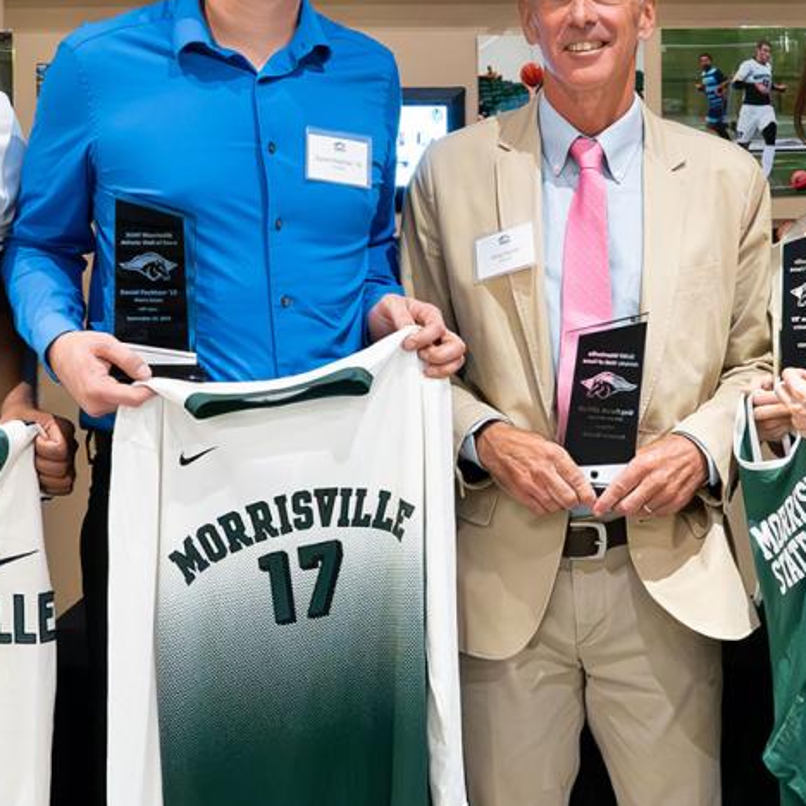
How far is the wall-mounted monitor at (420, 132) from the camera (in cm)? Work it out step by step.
Edge pixels: (406, 87), (400, 209)
Real size ~ 33.0 cm
Size in the image = sqrt((406 - 400)**2 + (209 - 87)**2) = 122 px
Focal length ~ 1320 px
Distance = focal length * real size / size in the image = 1320 * 33.0 / 122 = 357.0 cm
